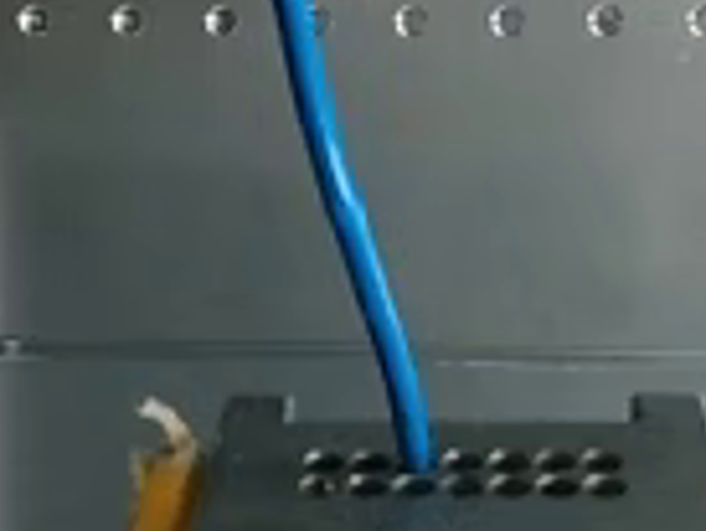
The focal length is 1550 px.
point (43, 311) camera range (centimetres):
34
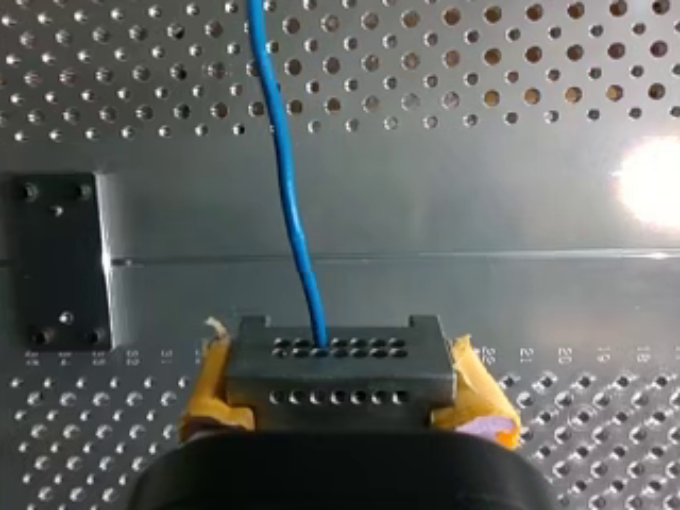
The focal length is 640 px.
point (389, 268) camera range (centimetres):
34
